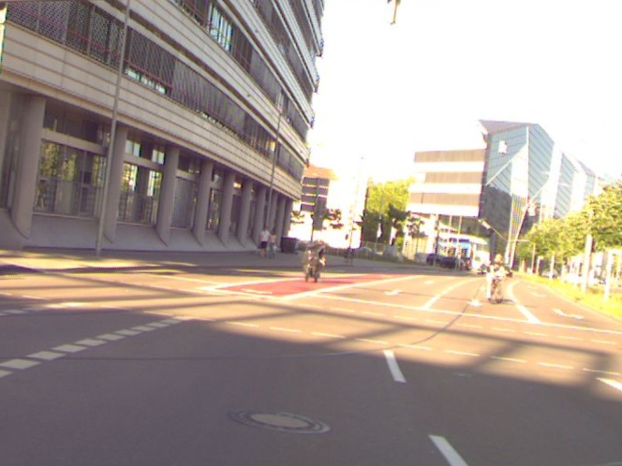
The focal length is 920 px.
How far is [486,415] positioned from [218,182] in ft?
134

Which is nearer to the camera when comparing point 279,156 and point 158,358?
point 158,358

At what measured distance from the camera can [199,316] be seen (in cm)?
1399

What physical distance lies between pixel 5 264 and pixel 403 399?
1289 cm

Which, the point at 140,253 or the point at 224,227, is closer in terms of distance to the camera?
the point at 140,253

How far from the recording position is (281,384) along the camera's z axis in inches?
338

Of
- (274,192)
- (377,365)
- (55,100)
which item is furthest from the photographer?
(274,192)

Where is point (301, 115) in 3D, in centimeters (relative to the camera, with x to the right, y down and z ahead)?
(-95, -909, 7450)

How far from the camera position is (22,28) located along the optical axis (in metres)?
23.3

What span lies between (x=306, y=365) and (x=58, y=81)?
17912 mm

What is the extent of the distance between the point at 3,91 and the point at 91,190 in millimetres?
6550

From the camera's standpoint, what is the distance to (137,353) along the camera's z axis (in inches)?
359

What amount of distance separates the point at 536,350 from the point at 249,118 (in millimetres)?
35318

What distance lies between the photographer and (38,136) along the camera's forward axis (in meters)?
25.6

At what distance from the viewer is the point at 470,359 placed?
13.0m

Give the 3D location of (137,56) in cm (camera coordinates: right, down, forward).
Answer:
(-589, -571, 3057)

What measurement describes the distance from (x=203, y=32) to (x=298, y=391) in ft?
101

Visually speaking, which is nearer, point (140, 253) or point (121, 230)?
point (140, 253)

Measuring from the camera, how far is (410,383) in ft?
32.6

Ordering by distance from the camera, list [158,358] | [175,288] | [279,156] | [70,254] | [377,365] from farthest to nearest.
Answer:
[279,156] → [70,254] → [175,288] → [377,365] → [158,358]

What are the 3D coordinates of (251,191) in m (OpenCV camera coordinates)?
(-4.08, -2.69, 61.53)

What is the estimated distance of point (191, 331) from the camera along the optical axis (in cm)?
1179

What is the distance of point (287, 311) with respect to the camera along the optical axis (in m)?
17.0
